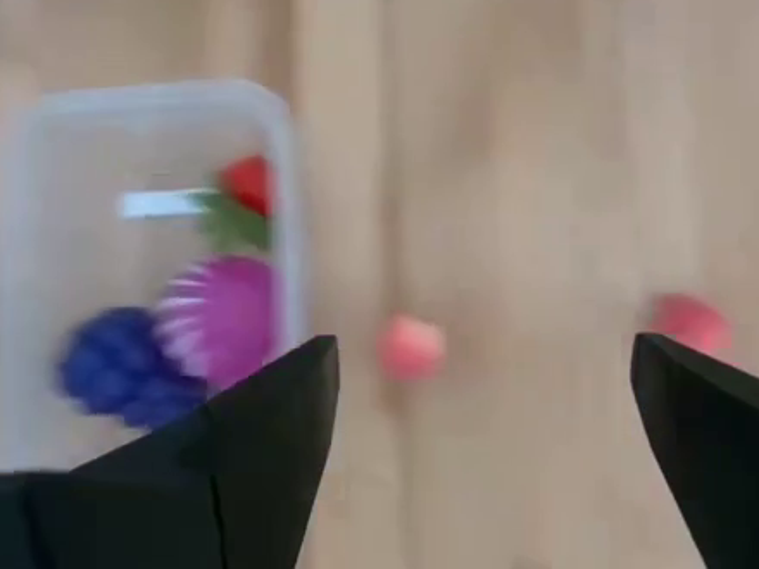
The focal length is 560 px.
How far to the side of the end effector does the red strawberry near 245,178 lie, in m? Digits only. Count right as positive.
-0.102
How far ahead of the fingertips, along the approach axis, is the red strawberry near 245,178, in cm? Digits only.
17.4
